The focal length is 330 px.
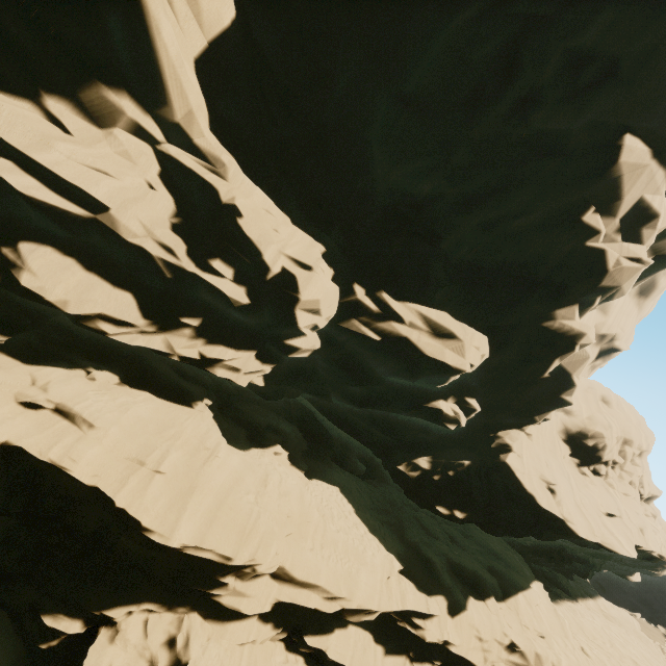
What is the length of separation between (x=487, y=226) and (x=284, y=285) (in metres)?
10.6

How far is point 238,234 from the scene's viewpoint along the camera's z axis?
1017 cm

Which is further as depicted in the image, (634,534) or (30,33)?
(634,534)

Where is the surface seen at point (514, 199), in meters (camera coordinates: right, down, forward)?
(8.19, -6.03, 15.02)

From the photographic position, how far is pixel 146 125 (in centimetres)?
912

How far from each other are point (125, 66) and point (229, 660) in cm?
1694

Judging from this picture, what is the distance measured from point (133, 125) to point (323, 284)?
705cm

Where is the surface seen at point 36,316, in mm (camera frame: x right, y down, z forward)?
(-8932, -487, 10047)

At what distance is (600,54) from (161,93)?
15839 mm

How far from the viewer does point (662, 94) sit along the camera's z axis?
13.4m

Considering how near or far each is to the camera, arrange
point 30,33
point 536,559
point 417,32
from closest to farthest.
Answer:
1. point 30,33
2. point 417,32
3. point 536,559

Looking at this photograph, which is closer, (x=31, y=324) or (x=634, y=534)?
(x=31, y=324)

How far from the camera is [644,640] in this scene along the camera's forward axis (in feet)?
93.3

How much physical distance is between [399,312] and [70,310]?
11436 mm

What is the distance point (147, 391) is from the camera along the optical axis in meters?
12.3

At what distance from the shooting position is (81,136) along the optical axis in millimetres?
8352

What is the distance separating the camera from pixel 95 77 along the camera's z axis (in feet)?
25.7

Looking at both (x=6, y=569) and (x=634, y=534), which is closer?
(x=6, y=569)

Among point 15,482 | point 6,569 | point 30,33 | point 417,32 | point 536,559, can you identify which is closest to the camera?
point 30,33

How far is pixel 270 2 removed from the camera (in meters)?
10.5

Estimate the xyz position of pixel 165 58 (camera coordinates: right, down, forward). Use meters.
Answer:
(-3.96, -6.51, 7.90)

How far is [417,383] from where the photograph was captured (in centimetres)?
1722

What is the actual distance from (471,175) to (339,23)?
7.77 metres
